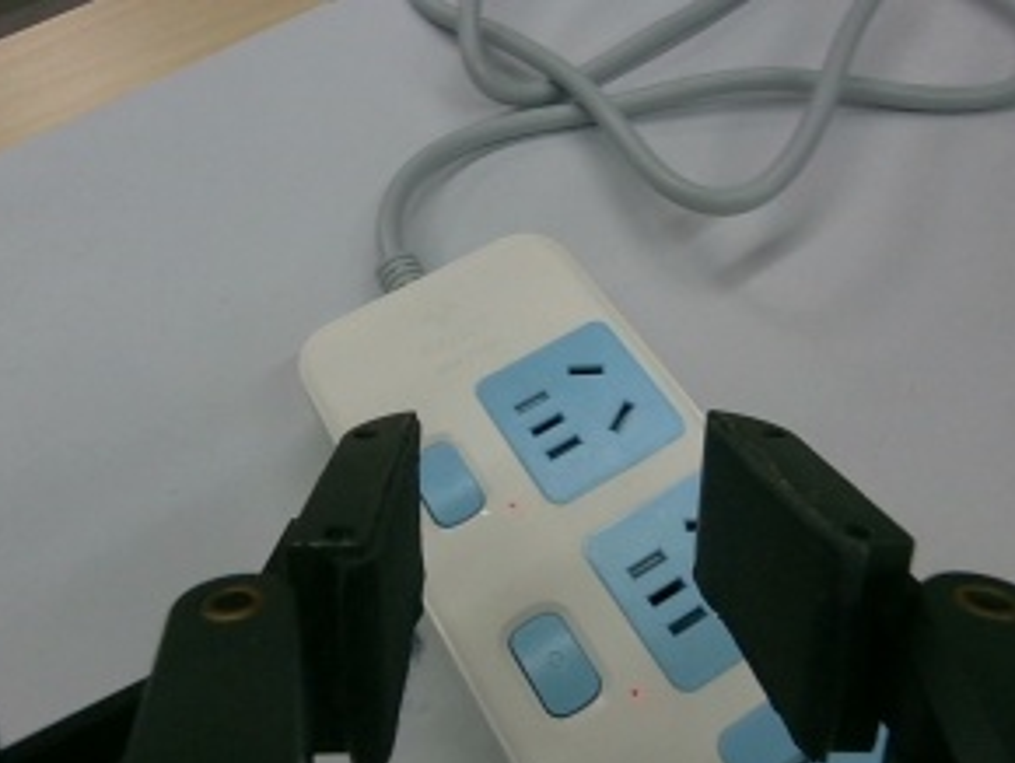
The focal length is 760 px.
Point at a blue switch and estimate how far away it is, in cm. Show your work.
Location: (547, 656)
Edge pixels: (529, 619), (582, 710)
Size in the image = sqrt((582 - 529)^2 + (710 - 619)^2) = 105 px
Physical size: about 1.8 cm
Depth = focal length * physical size / size in the image = 760 * 1.8 / 105 = 13.0 cm
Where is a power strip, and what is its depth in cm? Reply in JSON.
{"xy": [631, 719], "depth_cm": 13.4}
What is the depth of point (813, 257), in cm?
21.7
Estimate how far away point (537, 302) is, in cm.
17.7
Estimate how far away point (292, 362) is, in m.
0.206
